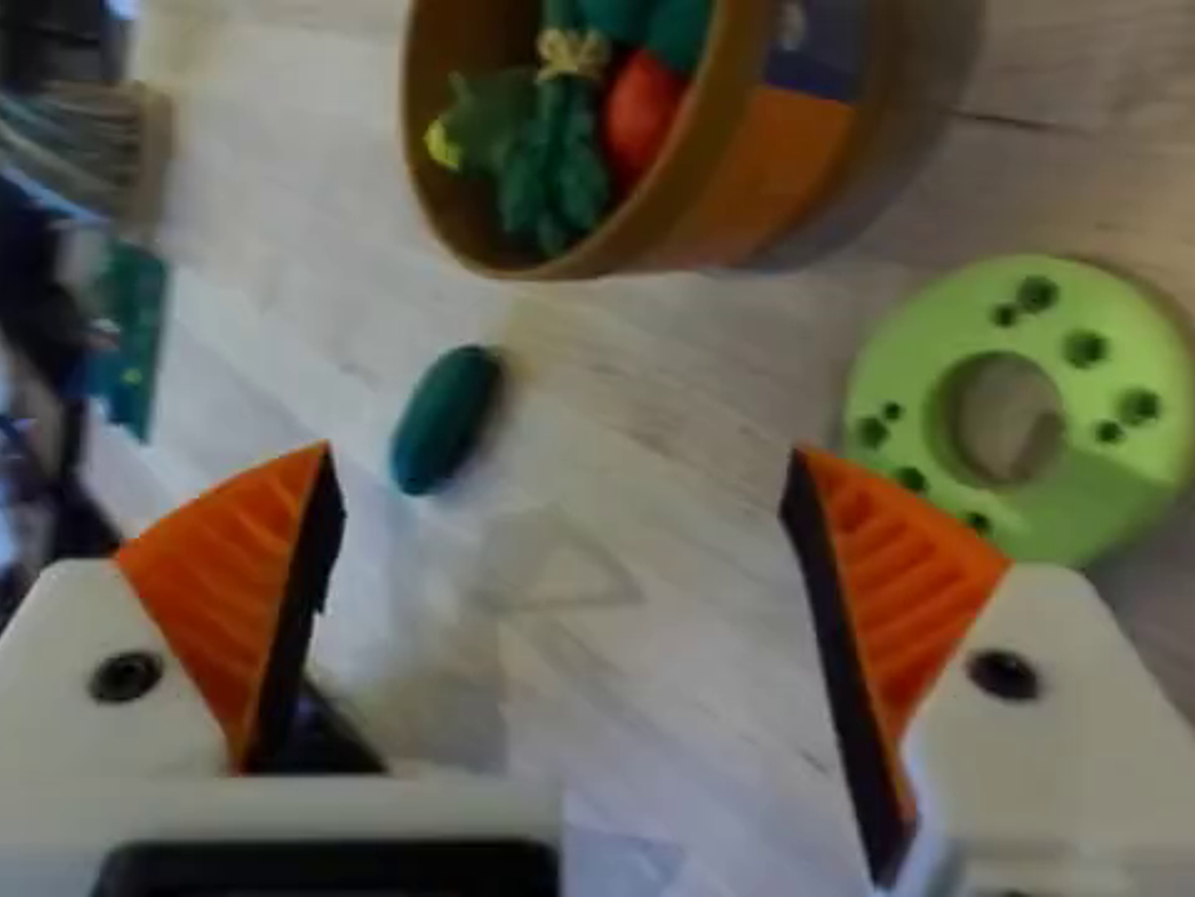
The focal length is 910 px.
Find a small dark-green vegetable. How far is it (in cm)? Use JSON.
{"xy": [444, 414], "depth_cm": 42.8}
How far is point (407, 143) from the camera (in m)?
0.32
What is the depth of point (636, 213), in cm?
24.1
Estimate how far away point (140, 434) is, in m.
0.85
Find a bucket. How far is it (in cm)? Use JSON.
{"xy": [787, 150], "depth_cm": 25.9}
